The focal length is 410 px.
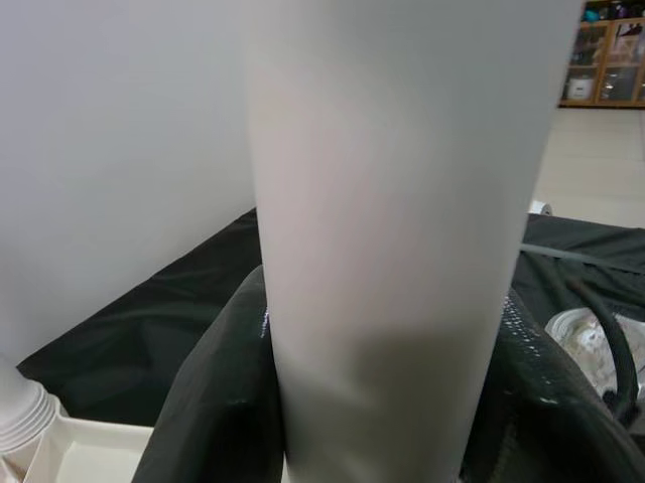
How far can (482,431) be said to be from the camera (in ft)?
0.203

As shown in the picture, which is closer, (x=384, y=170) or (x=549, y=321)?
(x=384, y=170)

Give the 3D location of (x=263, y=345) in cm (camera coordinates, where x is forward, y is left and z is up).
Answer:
(6.2, 0.9, -1.6)

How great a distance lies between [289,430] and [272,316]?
0.76 inches

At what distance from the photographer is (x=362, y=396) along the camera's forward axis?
0.056 m

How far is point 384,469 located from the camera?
60mm

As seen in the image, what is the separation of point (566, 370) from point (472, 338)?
0.016 metres

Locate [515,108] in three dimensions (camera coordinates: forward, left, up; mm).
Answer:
(50, -23, 16)

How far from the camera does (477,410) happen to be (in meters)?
0.063

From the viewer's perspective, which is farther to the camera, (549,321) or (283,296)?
(549,321)

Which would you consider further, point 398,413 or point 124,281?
point 124,281

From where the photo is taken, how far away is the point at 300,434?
6.3 cm

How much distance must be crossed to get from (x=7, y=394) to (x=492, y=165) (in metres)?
0.357

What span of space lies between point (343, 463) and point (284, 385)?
0.049 ft

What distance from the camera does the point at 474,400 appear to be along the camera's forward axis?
0.199 feet

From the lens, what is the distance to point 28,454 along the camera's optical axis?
0.305m

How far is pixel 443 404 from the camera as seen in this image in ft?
0.189

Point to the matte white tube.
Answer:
(393, 231)
